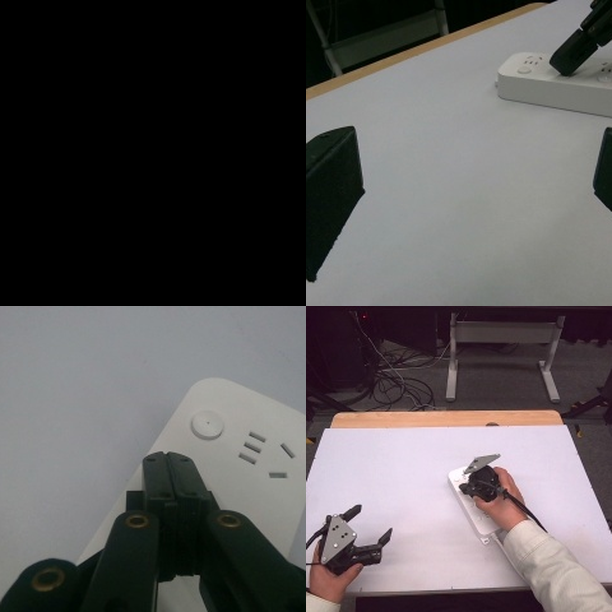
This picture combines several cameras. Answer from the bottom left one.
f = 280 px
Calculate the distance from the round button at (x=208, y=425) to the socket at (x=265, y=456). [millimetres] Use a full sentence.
The socket at (x=265, y=456) lies at a distance from the round button at (x=208, y=425) of about 29 mm.

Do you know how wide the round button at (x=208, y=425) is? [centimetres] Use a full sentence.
Measured across, the round button at (x=208, y=425) comes to 1.5 cm.

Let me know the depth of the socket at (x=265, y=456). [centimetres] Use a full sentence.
The estimated depth of the socket at (x=265, y=456) from the camera is 12.2 cm.

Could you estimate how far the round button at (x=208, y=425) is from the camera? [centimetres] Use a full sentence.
The round button at (x=208, y=425) sits 12.7 cm from the camera.

